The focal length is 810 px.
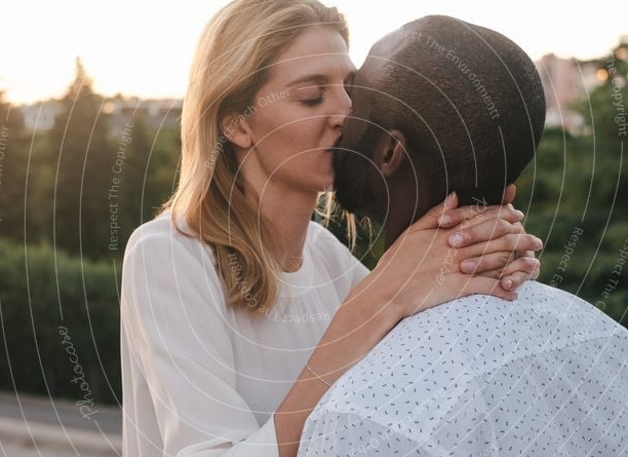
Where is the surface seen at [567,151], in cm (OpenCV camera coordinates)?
(121, -37, 387)

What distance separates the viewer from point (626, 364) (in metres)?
1.04

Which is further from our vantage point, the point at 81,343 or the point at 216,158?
the point at 81,343

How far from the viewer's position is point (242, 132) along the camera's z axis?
1.28 m

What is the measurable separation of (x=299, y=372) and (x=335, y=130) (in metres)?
0.41

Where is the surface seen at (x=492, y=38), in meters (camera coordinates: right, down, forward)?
(0.20, -0.22, 0.92)

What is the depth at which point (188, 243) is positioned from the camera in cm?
121

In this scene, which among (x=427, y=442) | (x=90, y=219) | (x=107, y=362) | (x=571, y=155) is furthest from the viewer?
(x=107, y=362)

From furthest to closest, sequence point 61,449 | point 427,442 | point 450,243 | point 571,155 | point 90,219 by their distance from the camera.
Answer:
point 61,449, point 90,219, point 571,155, point 450,243, point 427,442

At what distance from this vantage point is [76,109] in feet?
9.01

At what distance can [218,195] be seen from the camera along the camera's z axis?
1.29 meters

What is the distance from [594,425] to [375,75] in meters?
0.50

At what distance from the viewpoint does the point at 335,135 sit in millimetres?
1213

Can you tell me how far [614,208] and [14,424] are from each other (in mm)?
6797

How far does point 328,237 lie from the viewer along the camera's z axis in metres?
1.60

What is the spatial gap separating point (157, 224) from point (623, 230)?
2.41 m

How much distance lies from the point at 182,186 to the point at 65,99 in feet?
6.62

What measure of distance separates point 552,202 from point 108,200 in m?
2.29

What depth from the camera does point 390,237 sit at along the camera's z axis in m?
1.06

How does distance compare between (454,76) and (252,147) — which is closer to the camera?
(454,76)

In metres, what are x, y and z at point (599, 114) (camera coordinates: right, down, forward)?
(1.34, -0.53, 3.80)

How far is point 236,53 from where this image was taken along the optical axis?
121cm

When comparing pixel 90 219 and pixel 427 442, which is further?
pixel 90 219
